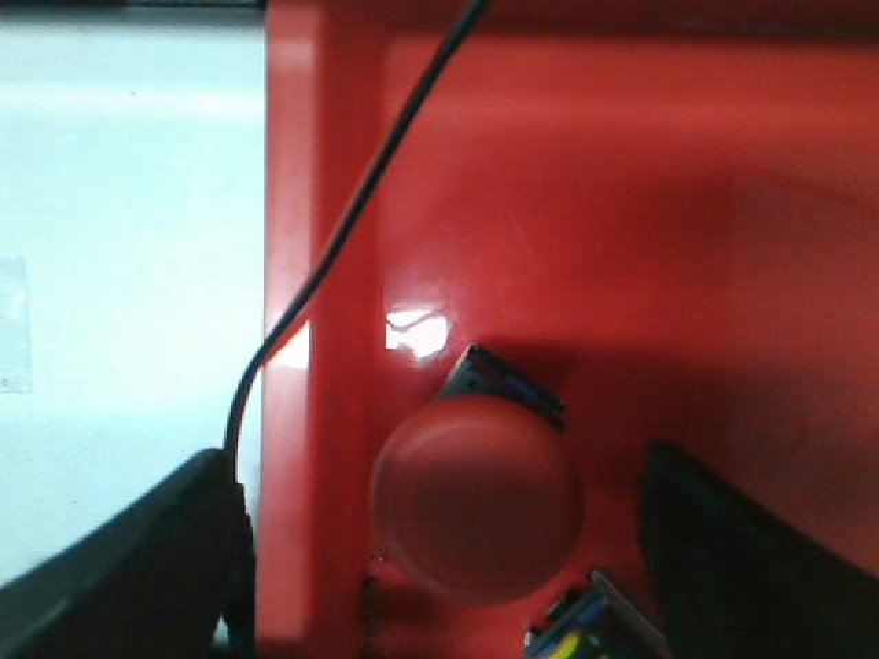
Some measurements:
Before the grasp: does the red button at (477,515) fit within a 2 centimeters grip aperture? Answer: no
